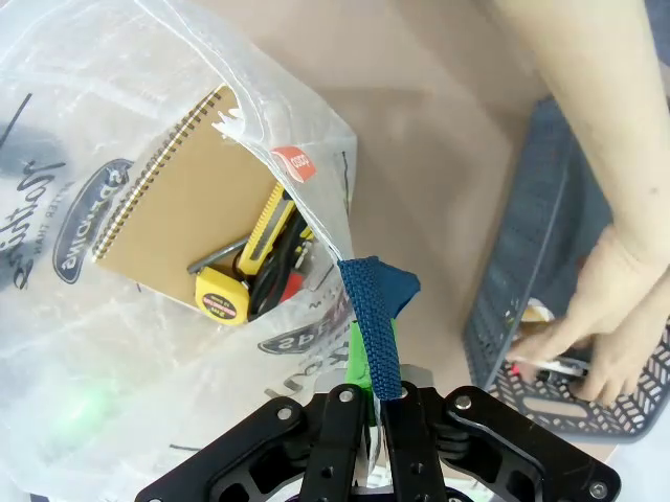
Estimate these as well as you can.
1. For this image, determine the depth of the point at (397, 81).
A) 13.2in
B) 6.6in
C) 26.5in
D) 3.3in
A
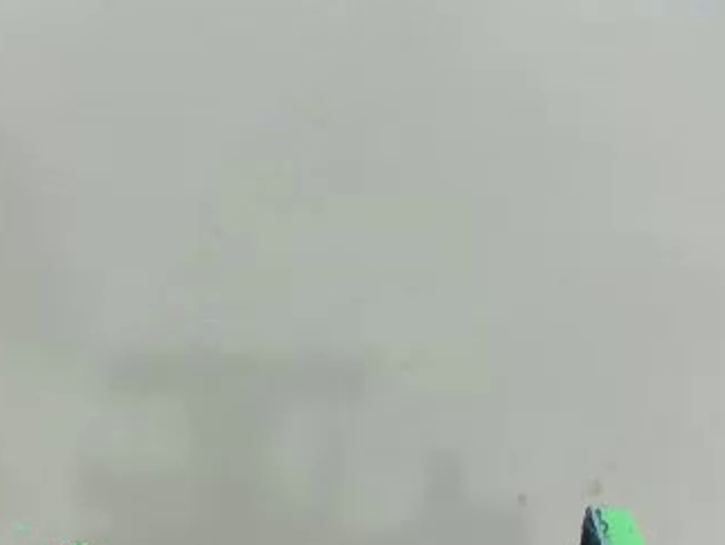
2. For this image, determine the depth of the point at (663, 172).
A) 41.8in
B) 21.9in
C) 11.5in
C
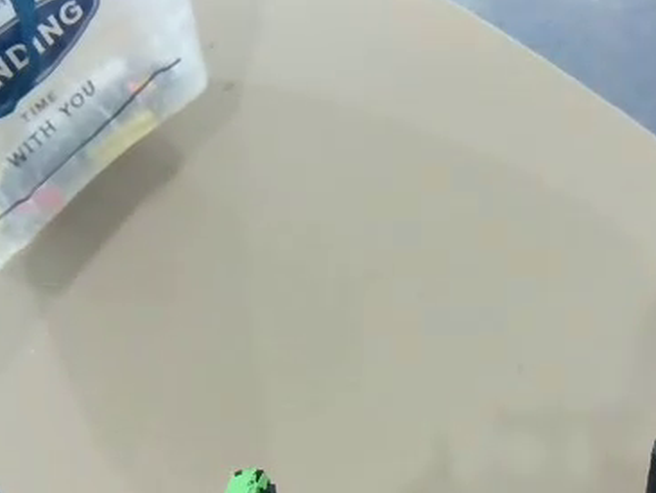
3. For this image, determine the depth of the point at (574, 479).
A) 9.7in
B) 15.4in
B
